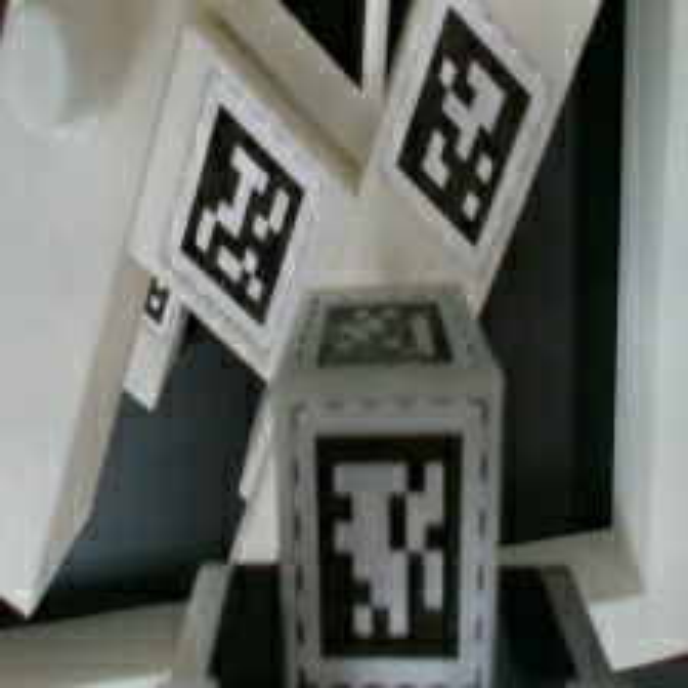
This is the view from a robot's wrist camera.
[request] Work out how far the tagged slab @ (247, 198) is from the camera's viewpoint. (in cm) Round it. Return JSON.
[reply] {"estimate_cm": 11}
[request] Determine whether the spot at (299, 492) is positioned farther from the camera than the spot at (625, 66). Return JSON.
[reply] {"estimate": false}
[request] How far off is the spot at (253, 56) from whoever took this picture? (in cm) Round it. Return JSON.
[reply] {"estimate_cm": 11}
